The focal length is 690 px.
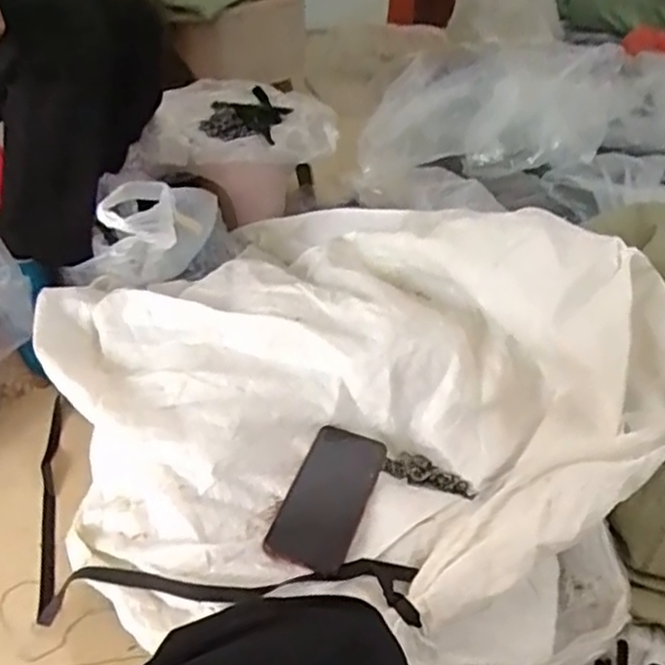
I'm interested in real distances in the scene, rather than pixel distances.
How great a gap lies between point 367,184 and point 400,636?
0.826 meters

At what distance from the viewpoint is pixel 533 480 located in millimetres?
627

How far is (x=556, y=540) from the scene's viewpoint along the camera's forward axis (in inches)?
23.77

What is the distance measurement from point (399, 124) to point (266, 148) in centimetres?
28.6

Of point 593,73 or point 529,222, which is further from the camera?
point 593,73

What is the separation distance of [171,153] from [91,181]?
0.143 meters

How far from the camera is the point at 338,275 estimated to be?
87.5 centimetres

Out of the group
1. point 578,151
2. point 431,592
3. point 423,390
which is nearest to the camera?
point 431,592

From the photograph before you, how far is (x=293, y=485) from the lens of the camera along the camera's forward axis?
2.295 feet

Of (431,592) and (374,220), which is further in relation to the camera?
(374,220)

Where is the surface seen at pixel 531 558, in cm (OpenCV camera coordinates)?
(17.5, 19.8, 60.2)

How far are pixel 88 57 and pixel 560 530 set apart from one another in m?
0.743

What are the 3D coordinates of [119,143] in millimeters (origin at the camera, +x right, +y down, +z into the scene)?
(-331, -293, 1067)

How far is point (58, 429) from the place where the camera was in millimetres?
927

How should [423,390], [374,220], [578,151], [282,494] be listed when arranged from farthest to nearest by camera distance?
1. [578,151]
2. [374,220]
3. [423,390]
4. [282,494]

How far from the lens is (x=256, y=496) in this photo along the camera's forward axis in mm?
685

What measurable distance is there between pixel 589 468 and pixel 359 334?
281mm

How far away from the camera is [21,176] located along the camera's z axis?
1096 mm

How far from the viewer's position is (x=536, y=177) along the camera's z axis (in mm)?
1257

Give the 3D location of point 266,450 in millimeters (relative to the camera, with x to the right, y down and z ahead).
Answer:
(-68, 123, 714)

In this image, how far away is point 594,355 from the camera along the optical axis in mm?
682

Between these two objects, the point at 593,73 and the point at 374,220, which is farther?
the point at 593,73

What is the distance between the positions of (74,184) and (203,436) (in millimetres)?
646
